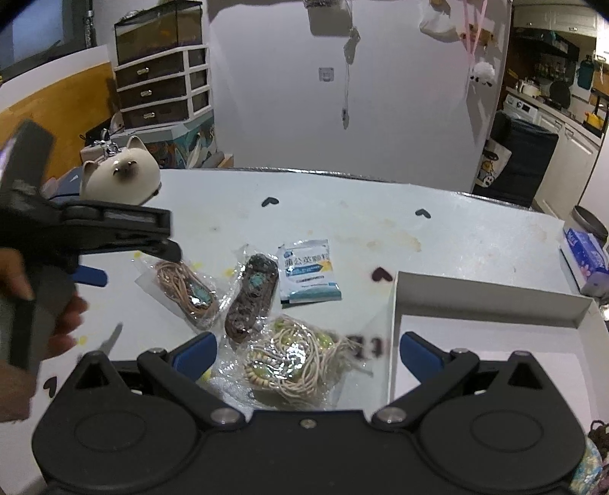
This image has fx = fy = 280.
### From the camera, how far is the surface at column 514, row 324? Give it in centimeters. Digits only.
28.8

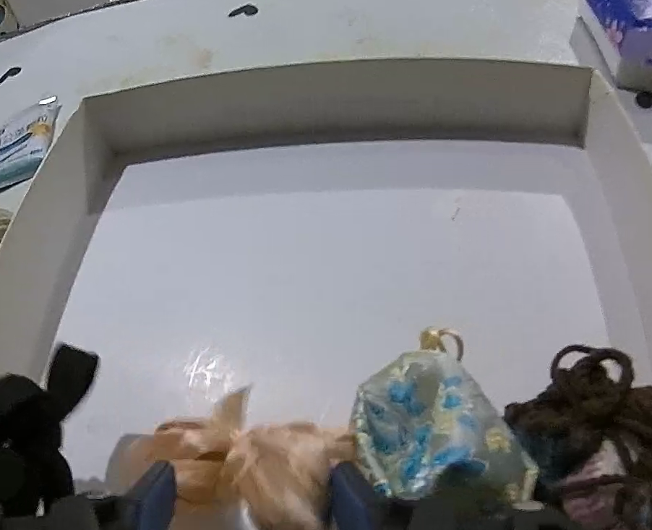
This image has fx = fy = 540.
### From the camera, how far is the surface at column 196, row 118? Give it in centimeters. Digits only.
33.1

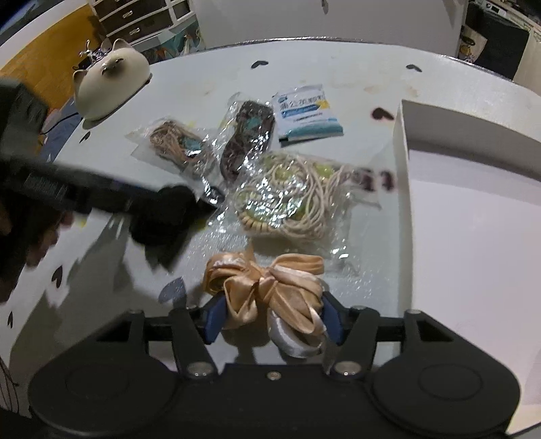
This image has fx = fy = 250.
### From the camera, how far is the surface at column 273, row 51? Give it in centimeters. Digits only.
37.1

